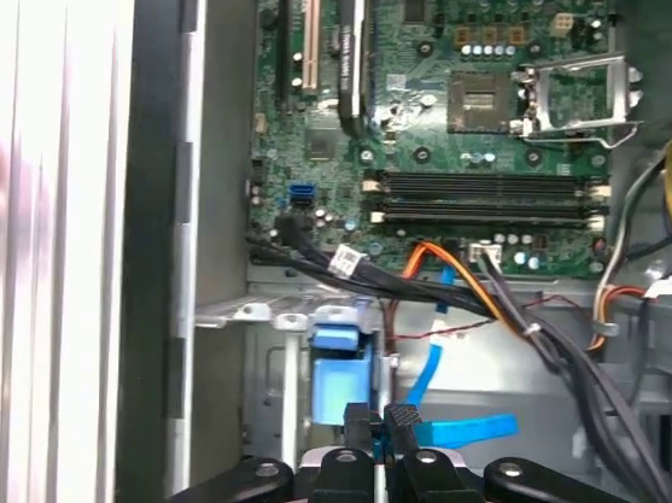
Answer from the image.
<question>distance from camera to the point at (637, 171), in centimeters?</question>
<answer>The camera is 32.3 centimeters from the point at (637, 171).</answer>
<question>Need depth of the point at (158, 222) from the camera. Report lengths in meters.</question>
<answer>0.183 meters, roughly.</answer>
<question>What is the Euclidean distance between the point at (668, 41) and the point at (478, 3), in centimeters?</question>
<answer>12.3 centimeters</answer>
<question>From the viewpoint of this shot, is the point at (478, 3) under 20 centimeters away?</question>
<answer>Nope.</answer>
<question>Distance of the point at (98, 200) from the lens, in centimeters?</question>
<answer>Around 37.4 centimeters.</answer>
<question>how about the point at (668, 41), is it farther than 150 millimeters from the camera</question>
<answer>Yep.</answer>
